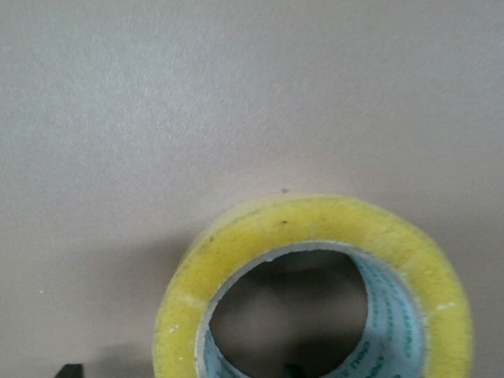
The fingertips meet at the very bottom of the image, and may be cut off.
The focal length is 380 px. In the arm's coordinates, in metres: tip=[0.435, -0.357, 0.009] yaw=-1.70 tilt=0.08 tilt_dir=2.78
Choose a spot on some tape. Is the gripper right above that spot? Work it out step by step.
Tape: pixel (403, 377)
Spot straight below the gripper: (183, 375)
Offset right in the picture ≈ 0.084 m
Offset up in the picture ≈ 0.011 m
Picture right, in the arm's axes = (cos(yaw), sin(yaw)) = (cos(-1.70), sin(-1.70)) = (-0.129, -0.992)
Picture up, in the arm's axes = (-sin(yaw), cos(yaw)) = (0.992, -0.129)
Move = offset right · picture right + offset up · picture up = 0.084 · (-0.129, -0.992) + 0.011 · (0.992, -0.129) = (0.000, -0.085) m
Target = tip + move = (0.435, -0.357) + (0.000, -0.085) = (0.435, -0.442) m
Distance to move = √(0.000² + (-0.085)²) = 0.085 m
Lined up (within 0.02 m)? 0.085 ≥ 0.02, so no
